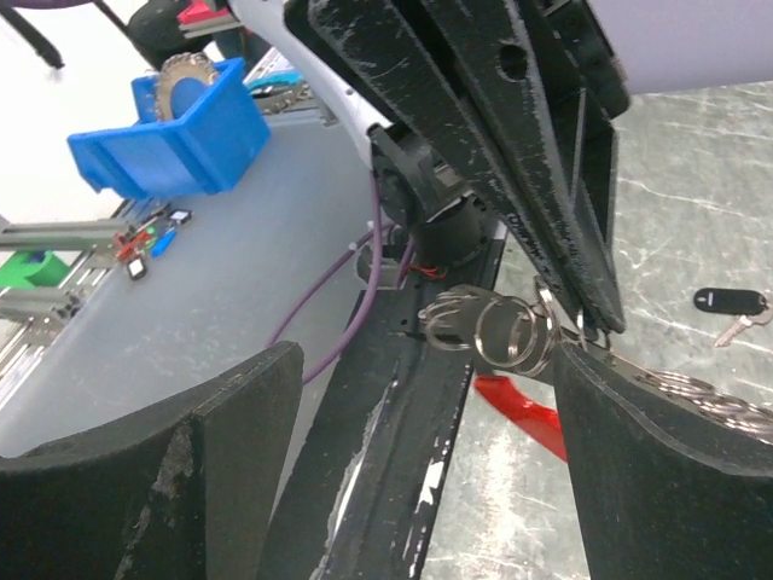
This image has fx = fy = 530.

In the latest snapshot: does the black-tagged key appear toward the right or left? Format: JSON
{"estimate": "right"}
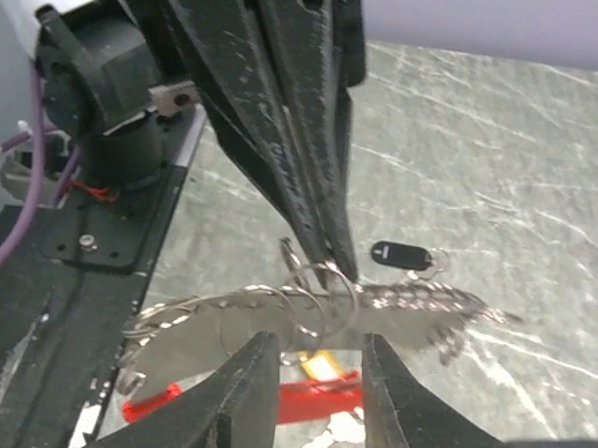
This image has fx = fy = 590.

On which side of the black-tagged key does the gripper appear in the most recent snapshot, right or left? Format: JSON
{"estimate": "left"}
